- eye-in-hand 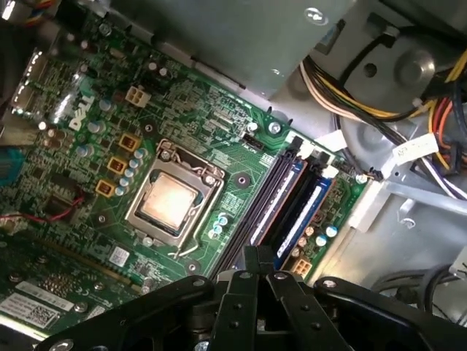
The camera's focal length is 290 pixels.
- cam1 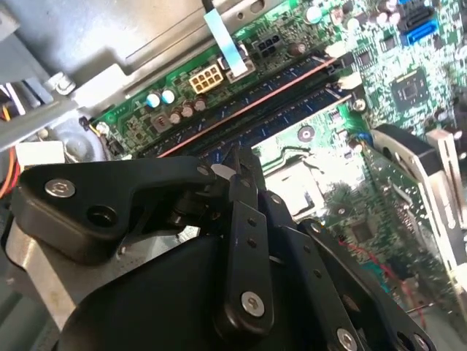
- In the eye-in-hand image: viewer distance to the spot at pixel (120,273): 216 mm.
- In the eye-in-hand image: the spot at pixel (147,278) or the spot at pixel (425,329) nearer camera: The spot at pixel (425,329).
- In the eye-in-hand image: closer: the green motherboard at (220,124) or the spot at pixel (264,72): The spot at pixel (264,72).
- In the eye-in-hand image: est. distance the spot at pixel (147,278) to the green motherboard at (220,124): 126 mm.
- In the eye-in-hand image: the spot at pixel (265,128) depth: 203 mm.
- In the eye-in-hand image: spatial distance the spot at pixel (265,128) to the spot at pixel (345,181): 70 mm.
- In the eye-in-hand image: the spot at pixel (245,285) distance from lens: 113 mm.
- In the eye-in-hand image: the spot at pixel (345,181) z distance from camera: 208 mm.
